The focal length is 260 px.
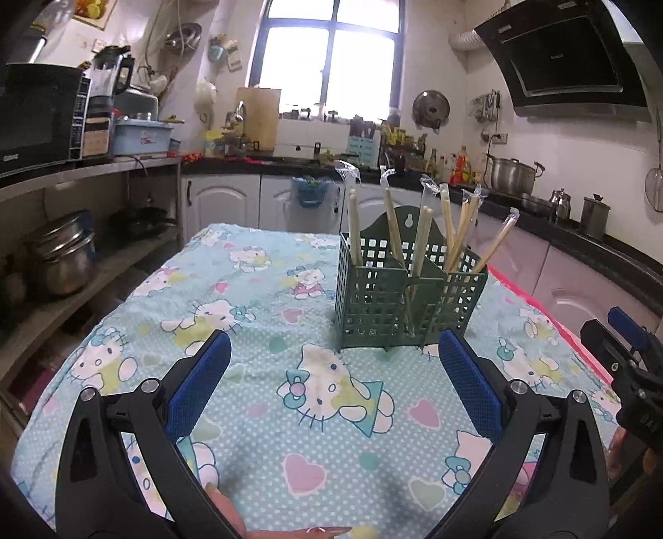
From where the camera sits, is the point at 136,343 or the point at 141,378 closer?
the point at 141,378

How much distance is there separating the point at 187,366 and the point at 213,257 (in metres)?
0.451

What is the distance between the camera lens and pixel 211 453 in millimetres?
139

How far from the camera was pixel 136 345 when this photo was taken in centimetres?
22.3

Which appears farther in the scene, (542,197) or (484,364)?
(542,197)

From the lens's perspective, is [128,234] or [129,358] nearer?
[129,358]

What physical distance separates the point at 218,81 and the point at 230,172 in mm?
923

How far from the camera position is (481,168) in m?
1.342

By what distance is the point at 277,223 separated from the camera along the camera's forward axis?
1.227m

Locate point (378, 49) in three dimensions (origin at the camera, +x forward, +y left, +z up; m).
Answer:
(1.437, -0.364, 1.667)

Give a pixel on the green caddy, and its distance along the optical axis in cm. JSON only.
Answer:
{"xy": [404, 299], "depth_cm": 27.0}

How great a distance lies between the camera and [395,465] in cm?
15.0

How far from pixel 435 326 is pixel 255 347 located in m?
0.215

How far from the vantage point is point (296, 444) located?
16.5 centimetres

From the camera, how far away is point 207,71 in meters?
1.157

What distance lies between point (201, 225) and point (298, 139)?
88.1 cm

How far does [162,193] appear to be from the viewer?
3.522ft

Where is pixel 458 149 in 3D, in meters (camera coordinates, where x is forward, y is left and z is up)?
(1.625, -0.961, 0.869)

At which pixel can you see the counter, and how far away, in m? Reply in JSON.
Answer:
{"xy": [257, 299], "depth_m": 0.363}
